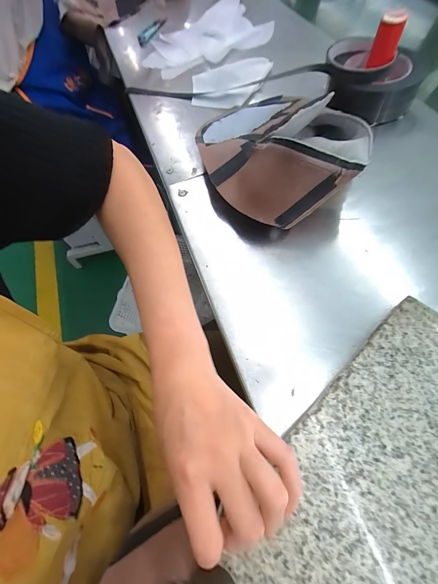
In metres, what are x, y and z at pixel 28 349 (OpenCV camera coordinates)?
(-0.125, 0.038, 0.174)

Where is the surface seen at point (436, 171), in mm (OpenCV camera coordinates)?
(276, -152, 338)

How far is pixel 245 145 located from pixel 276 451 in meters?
0.325

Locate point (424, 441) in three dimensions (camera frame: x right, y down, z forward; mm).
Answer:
(151, 110, 194)

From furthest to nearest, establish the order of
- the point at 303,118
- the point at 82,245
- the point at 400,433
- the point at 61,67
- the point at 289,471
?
the point at 82,245 → the point at 61,67 → the point at 303,118 → the point at 400,433 → the point at 289,471

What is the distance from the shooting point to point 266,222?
0.297 m

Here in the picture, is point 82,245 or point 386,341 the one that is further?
point 82,245

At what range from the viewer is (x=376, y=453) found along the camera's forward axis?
194 mm

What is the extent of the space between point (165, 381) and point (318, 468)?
13.0cm

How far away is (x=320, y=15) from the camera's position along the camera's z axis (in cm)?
110.3

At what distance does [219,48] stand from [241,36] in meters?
0.049

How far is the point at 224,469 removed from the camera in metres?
0.157

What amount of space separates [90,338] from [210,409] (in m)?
0.312

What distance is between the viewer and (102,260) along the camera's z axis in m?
1.273

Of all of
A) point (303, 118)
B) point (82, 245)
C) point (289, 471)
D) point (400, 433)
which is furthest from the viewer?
point (82, 245)

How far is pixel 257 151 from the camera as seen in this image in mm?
303

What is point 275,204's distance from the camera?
10.99 inches

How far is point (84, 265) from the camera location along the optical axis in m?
1.284

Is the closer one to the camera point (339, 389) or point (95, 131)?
point (339, 389)

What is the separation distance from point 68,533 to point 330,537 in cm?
18.4

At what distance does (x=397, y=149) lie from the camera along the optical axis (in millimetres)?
354

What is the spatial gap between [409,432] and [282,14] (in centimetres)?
74.8

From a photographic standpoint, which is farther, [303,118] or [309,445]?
[303,118]
